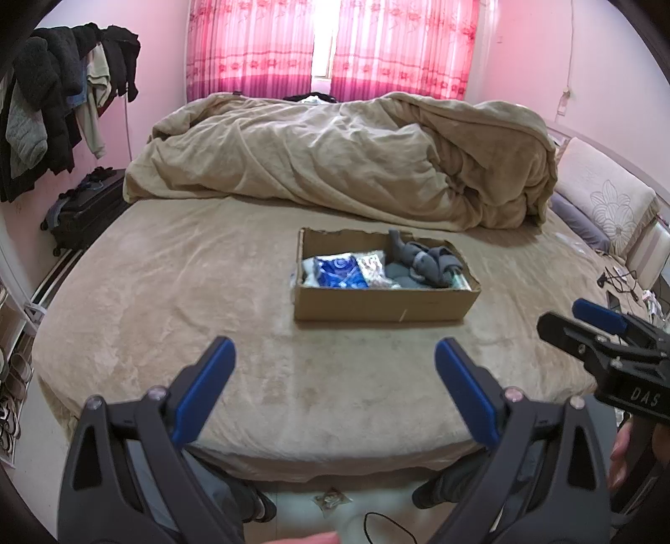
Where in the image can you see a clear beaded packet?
(374,270)

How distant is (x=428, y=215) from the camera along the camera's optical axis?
572 mm

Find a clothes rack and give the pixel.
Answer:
(62, 108)

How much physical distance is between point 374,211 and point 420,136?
211 mm

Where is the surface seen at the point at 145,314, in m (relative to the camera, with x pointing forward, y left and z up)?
(0.296, 0.271, -0.063)

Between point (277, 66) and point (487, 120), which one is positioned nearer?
point (487, 120)

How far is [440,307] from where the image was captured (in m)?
0.330

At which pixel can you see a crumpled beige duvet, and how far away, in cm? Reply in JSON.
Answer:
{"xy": [344, 155], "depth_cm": 52.0}

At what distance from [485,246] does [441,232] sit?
0.407ft

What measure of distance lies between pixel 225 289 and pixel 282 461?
0.249 m

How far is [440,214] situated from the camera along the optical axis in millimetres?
577

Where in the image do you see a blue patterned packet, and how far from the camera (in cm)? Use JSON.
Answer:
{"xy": [340, 271], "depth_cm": 33.1}

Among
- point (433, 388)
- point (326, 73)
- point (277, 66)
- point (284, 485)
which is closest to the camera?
point (433, 388)

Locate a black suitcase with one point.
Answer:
[88,209]

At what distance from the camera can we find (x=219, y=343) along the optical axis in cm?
10.4

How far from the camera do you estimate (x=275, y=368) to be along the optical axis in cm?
28.0

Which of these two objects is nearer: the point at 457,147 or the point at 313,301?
the point at 313,301

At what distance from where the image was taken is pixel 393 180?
0.514 meters

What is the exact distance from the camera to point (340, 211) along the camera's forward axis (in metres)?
0.580

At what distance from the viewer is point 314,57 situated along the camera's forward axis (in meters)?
2.026

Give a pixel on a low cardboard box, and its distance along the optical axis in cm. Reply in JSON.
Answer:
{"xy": [377, 303], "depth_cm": 31.0}

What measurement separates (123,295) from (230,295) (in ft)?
0.634

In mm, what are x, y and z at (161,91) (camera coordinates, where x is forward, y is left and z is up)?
(1563, 1633, 1704)
